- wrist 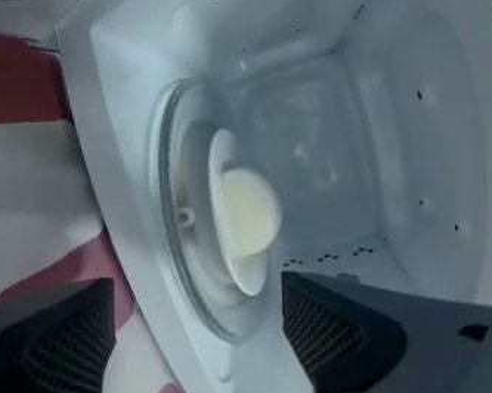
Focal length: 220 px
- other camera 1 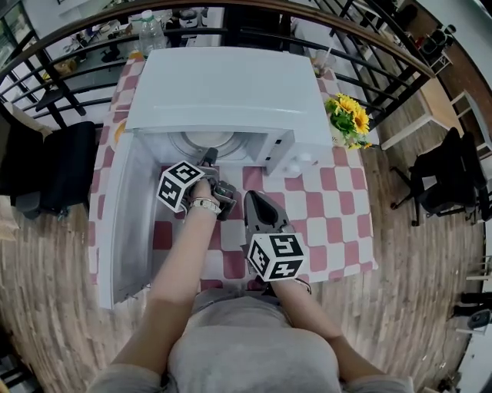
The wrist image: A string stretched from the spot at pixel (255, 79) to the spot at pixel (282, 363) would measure 0.334 metres.
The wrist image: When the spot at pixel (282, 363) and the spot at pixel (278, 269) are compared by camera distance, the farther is the spot at pixel (278, 269).
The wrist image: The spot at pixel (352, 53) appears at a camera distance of 0.233 metres.
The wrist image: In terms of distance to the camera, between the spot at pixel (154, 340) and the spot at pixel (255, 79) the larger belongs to the spot at pixel (255, 79).
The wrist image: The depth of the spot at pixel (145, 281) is 0.112 metres.
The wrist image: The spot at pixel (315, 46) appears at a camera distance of 0.244 metres.
